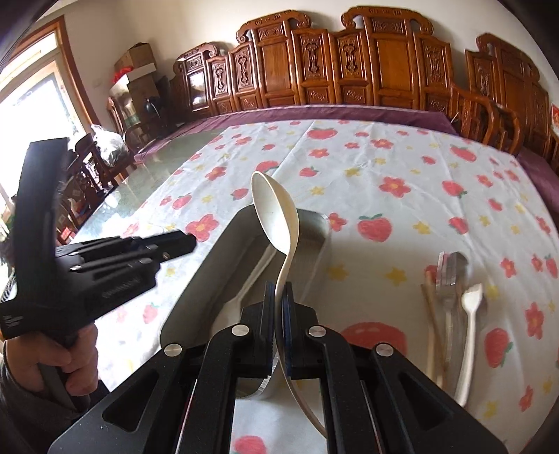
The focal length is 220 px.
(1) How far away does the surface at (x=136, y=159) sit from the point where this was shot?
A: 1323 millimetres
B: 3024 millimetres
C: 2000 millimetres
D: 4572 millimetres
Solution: A
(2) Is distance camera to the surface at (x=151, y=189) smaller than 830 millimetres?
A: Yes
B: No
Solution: A
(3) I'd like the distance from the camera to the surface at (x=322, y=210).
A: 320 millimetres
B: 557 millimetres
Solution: A
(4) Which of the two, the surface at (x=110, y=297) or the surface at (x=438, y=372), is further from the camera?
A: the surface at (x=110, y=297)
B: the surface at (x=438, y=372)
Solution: B
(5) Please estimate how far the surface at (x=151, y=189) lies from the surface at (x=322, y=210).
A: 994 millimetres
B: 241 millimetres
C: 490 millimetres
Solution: C
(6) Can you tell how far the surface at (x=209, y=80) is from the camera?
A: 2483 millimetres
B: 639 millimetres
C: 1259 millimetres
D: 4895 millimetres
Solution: C
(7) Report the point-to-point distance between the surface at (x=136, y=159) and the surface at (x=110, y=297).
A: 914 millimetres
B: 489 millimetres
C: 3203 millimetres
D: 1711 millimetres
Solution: D
